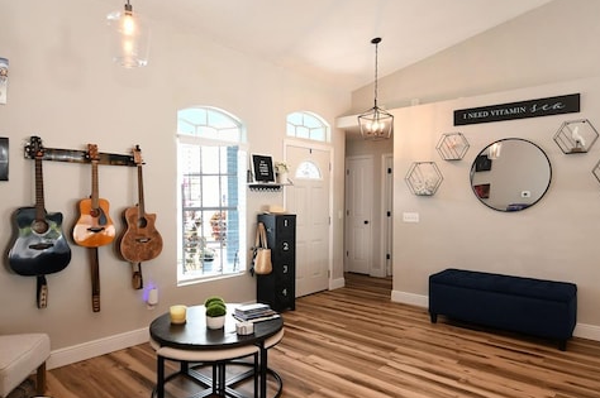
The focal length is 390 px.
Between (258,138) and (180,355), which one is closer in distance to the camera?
(180,355)

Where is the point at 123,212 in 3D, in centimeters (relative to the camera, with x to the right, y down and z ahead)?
(-164, 14, 371)

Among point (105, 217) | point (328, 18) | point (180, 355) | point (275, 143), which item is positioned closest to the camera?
point (180, 355)

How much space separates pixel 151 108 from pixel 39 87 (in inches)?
36.1

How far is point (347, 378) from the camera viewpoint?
305 centimetres

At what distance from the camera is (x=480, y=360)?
11.1 ft

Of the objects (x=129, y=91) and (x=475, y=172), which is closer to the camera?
(x=129, y=91)

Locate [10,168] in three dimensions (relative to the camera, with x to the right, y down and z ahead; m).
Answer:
(-2.21, -0.23, 3.10)

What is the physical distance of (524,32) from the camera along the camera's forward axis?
15.1 feet

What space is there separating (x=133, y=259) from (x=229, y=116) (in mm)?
1984

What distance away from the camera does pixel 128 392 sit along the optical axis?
285 cm

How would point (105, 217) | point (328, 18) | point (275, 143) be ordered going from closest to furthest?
point (105, 217), point (328, 18), point (275, 143)

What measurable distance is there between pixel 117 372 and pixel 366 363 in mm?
2073

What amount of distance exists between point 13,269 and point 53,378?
90 cm

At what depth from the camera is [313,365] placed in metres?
3.30

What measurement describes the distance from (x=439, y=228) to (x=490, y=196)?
731 mm

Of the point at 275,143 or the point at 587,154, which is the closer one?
the point at 587,154

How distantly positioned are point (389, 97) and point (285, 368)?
4.16 m

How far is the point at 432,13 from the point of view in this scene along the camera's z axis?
4.37 m

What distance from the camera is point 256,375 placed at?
8.41ft

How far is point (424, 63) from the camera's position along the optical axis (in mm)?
5456

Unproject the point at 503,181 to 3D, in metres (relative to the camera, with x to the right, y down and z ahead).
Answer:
(2.36, -0.20, 4.46)

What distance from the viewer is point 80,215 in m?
3.39
